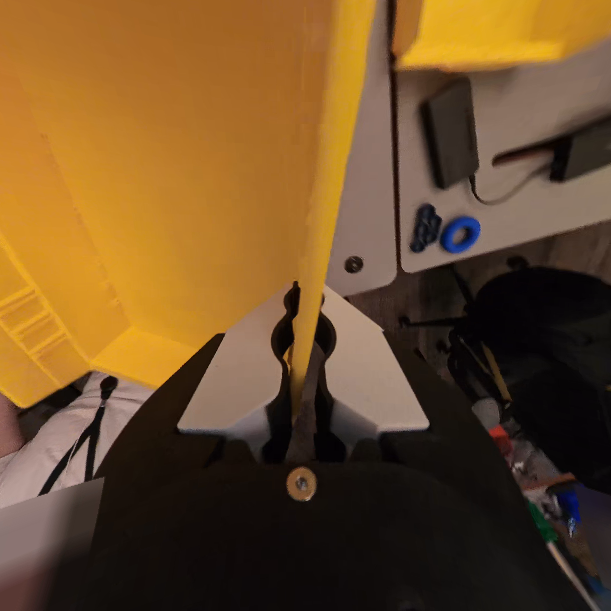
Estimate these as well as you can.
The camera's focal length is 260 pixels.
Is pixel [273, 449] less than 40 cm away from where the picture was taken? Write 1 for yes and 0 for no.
1
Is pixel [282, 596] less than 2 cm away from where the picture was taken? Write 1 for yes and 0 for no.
0
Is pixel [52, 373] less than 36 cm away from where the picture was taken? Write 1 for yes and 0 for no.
1
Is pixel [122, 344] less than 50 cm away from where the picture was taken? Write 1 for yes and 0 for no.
1
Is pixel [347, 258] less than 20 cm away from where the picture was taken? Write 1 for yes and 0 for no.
0
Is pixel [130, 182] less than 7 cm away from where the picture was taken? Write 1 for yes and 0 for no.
0
